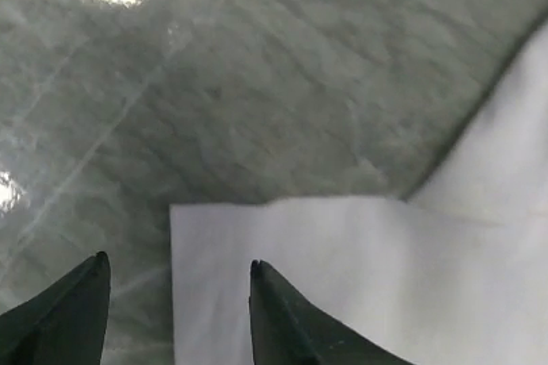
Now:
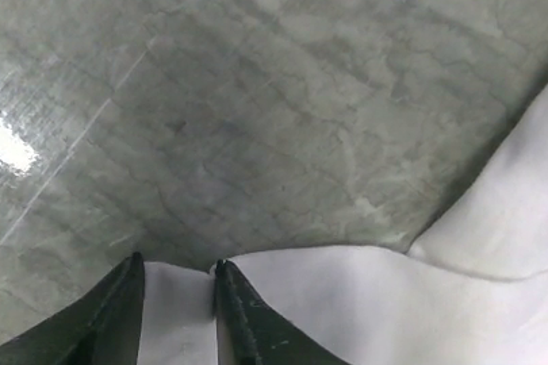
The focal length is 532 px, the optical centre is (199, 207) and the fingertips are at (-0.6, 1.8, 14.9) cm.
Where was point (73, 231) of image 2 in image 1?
[122, 182]
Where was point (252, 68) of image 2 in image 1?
[277, 44]
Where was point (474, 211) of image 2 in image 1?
[460, 169]
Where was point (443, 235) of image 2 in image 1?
[434, 190]
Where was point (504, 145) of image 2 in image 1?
[479, 116]
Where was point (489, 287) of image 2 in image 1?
[476, 231]
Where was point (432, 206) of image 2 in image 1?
[422, 167]
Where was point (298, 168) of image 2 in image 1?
[313, 132]
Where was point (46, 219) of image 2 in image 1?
[101, 171]
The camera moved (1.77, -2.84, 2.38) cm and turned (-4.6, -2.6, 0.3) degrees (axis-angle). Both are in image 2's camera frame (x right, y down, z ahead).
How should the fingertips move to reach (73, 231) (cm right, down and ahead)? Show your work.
Same point in image 1: (122, 182)
Lens distortion: small
Corrected for the turn = (122, 182) rotated by (4.6, 2.6, -0.3) degrees = (146, 140)
Shift in y = 140 - 231 = -91 px
Pixels from centre = 140 - 207 = -67 px
Depth = (focal length * move down - pixels from centre * move ahead) / shift = (532 * (-2.84) - (-67) * 2.38) / (-91) = (-1510.88 - (-159.46)) / (-91) = -1351.42 / (-91) = 14.9 cm
Right of the camera = (x - centre x) * depth / focal length = (73 - 199) * 14.9 / 532 = -3.5 cm
Down from the camera = (y - centre y) * depth / focal length = (231 - 207) * 14.9 / 532 = 0.7 cm
From the fingertips = (right, down, depth) - fingertips = (-3.5, 0.7, 14.9) - (-0.6, 1.8, 14.9) = (-2.9, -1.1, 0.0) cm
Would closing now pinch that exact spot? maybe
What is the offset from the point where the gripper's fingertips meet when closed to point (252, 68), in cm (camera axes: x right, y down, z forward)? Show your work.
Same point in image 1: (277, 44)
Lens distortion: small
Corrected for the turn = (277, 44) rotated by (4.6, 2.6, -0.3) degrees = (303, -6)
Shift in y = -6 - 68 = -74 px
Pixels from centre = -6 - 207 = -213 px
Depth = (focal length * move down - pixels from centre * move ahead) / shift = (532 * (-2.84) - (-213) * 2.38) / (-74) = (-1510.88 - (-506.94)) / (-74) = -1003.94 / (-74) = 13.6 cm
Right of the camera = (x - centre x) * depth / focal length = (252 - 199) * 13.6 / 532 = 1.4 cm
Down from the camera = (y - centre y) * depth / focal length = (68 - 207) * 13.6 / 532 = -3.6 cm
From the fingertips = (right, down, depth) - fingertips = (1.4, -3.6, 13.6) - (-0.6, 1.8, 14.9) = (2.0, -5.4, -1.3) cm
Would closing now pinch that exact spot? no
